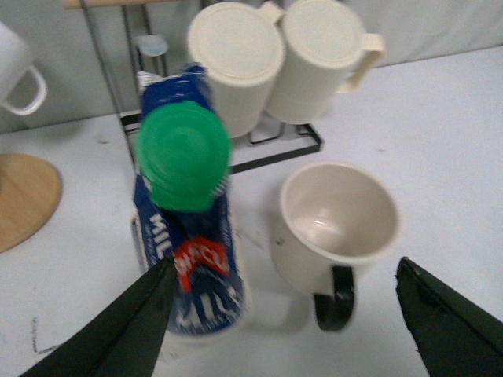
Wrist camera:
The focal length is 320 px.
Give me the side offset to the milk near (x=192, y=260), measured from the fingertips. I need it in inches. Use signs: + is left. 1.2
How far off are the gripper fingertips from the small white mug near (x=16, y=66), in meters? 0.270
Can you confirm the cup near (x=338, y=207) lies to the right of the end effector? Yes.
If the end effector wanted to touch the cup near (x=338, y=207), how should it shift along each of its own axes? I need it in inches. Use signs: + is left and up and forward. -2.9, -3.7, 6.9
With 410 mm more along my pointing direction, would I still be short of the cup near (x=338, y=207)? No.
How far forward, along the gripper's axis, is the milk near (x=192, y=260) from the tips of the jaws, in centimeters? 1.6
